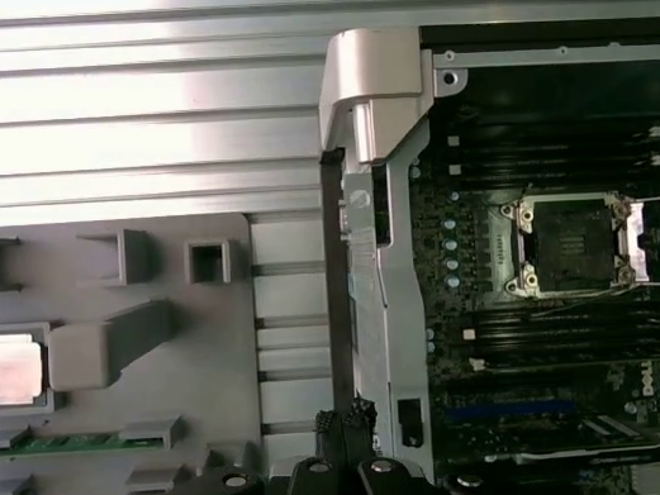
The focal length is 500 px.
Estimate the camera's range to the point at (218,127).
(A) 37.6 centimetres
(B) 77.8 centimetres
(A) 37.6 centimetres
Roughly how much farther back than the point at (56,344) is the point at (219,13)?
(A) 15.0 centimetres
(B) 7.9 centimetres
(A) 15.0 centimetres
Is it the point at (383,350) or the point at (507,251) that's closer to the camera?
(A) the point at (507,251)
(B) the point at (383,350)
(B) the point at (383,350)
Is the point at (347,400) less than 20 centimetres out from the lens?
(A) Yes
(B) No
(B) No
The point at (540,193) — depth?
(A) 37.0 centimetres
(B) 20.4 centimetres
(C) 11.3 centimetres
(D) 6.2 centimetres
(A) 37.0 centimetres
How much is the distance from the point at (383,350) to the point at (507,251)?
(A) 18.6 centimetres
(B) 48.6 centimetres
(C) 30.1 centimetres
(A) 18.6 centimetres
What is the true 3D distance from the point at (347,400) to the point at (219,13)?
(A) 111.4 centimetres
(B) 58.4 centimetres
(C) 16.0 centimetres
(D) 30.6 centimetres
(D) 30.6 centimetres
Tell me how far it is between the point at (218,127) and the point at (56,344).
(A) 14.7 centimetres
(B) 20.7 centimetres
(B) 20.7 centimetres
